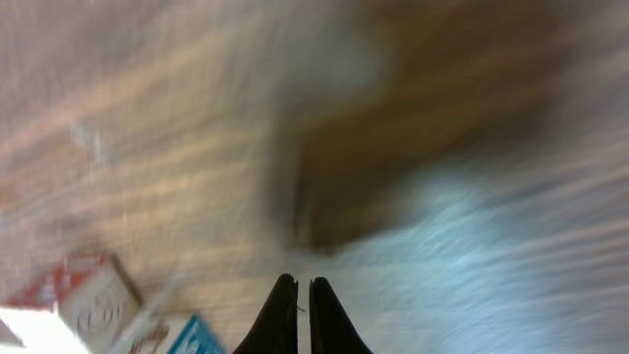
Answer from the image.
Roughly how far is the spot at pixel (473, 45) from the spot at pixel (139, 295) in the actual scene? 15.9 centimeters
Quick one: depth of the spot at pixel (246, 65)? 8.2 centimeters
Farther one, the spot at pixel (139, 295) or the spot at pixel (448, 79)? the spot at pixel (139, 295)
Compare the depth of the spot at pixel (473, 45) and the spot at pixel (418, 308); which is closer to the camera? the spot at pixel (473, 45)
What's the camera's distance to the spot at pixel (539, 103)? 7.0 centimeters
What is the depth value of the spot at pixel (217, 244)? 11.6 centimeters
